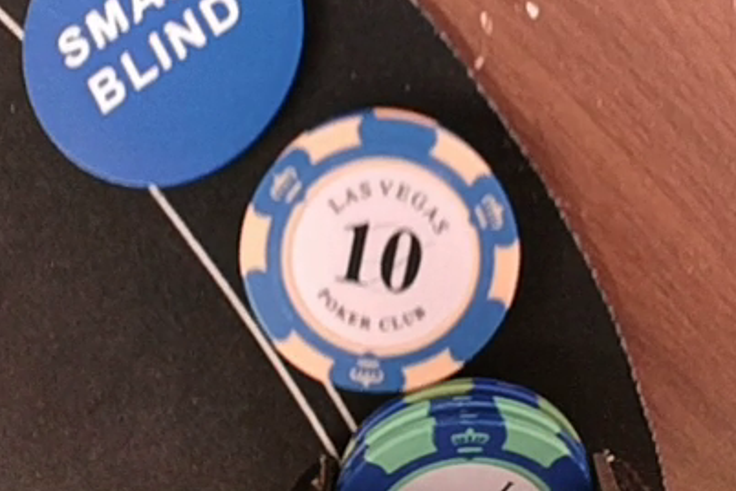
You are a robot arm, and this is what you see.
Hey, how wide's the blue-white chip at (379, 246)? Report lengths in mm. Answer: 41
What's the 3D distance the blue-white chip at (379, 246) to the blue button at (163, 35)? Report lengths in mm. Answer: 47
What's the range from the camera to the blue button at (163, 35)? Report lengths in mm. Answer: 88
